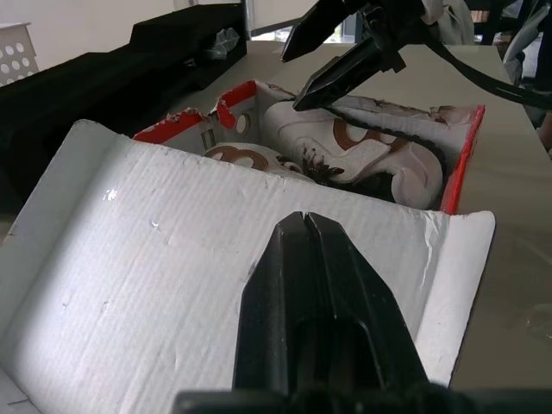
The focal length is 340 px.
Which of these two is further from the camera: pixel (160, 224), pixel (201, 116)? Pixel (201, 116)
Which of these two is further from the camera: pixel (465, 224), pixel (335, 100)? Pixel (335, 100)
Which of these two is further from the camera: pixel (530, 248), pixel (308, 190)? Pixel (530, 248)
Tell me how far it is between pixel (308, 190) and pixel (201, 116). Approximately 5.5 inches
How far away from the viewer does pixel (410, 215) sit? Approximately 5.4 inches
